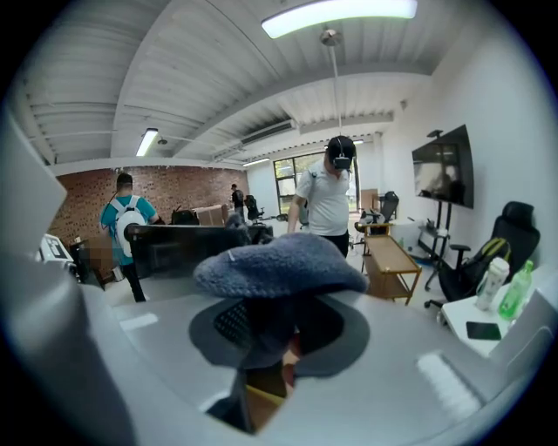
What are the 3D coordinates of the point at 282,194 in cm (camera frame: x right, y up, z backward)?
(13.1, 103.3, -568.0)

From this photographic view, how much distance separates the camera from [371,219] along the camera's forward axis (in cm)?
185.5

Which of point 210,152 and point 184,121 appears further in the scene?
point 210,152

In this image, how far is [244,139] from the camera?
294.6 centimetres

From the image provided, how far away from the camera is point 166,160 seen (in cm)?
273.3

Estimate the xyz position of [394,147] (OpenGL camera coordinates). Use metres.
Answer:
(2.810, 1.733, -2.365)

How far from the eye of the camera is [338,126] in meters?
2.63

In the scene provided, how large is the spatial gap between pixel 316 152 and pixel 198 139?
12.931ft

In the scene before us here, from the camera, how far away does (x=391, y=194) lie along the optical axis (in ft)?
6.10

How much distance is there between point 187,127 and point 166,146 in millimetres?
1078

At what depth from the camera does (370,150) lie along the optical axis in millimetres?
3558

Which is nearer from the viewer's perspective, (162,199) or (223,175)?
(162,199)

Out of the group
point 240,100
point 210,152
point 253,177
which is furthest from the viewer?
point 253,177

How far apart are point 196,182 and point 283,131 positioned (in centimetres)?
300.3

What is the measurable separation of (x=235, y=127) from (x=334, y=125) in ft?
7.71

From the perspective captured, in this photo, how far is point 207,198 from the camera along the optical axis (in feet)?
13.04

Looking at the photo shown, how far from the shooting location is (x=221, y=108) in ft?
5.95
